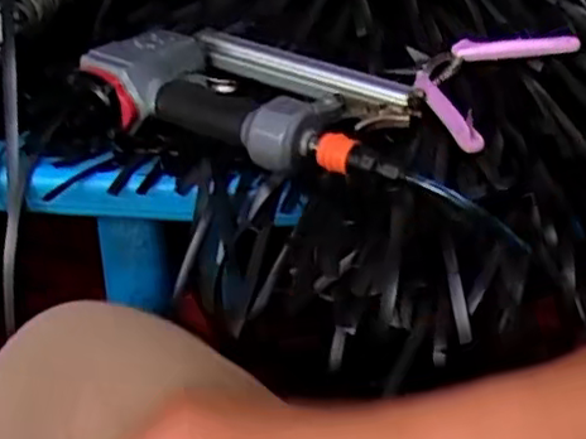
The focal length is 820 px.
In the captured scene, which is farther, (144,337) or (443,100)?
(443,100)

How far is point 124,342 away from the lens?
0.45 m

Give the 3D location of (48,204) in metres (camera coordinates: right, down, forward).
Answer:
(-0.188, -0.011, 0.639)

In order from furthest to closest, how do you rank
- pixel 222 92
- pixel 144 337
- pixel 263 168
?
pixel 222 92 → pixel 263 168 → pixel 144 337

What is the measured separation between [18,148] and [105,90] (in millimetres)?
79

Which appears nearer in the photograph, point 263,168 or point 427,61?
point 263,168

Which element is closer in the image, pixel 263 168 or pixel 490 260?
pixel 490 260

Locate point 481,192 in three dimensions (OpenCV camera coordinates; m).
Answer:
(0.130, -0.019, 0.560)

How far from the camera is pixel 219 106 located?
64.4 centimetres

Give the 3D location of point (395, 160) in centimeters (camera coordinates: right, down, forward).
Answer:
(7.2, -4.1, 57.2)

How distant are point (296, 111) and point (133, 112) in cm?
13.6

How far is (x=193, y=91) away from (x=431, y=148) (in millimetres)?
194

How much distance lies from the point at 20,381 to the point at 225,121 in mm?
262

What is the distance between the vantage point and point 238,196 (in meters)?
0.61

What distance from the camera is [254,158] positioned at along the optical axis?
610mm

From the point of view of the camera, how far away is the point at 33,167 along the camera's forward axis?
63.2 centimetres

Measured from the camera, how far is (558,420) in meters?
0.29

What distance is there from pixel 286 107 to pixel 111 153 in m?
0.14

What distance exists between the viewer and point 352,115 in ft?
2.12

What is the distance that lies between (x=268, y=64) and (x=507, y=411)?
468mm

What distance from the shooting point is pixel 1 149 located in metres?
0.64

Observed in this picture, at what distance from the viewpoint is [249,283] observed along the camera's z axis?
0.59m

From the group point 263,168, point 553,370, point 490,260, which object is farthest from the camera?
point 263,168
